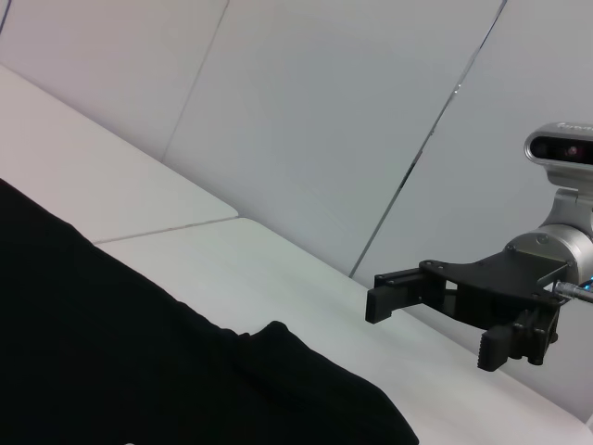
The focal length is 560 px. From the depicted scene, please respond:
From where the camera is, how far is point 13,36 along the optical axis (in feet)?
3.328

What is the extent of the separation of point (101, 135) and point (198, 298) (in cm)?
46.9

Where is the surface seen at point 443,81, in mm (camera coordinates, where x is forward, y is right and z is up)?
(794, 214, 202)

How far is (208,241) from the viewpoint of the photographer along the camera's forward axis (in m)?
0.716

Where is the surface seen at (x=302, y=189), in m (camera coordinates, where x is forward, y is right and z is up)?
(0.877, 0.019, 0.056)

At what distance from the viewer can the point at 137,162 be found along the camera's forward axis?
2.872 ft

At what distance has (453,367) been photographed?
28.34 inches

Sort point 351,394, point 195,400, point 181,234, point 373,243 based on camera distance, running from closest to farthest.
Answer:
1. point 195,400
2. point 351,394
3. point 181,234
4. point 373,243

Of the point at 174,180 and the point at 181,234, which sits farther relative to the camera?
the point at 174,180

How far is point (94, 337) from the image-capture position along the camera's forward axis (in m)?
0.416

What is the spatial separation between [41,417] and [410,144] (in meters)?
0.625

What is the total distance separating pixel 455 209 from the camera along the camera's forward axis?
80.7 cm

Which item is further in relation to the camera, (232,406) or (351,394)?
(351,394)

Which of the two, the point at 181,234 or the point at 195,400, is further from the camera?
the point at 181,234

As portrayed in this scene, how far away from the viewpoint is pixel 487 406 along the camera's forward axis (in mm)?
661

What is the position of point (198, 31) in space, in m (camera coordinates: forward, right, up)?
(0.905, -0.146, 0.310)

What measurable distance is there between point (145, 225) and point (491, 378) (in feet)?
1.594

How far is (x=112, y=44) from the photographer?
956 mm

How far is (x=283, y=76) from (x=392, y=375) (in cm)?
48.3

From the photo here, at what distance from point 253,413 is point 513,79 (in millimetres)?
591

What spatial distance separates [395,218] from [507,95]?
0.225m

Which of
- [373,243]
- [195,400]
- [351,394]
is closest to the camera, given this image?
[195,400]

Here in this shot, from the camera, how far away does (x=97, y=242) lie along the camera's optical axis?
569 mm
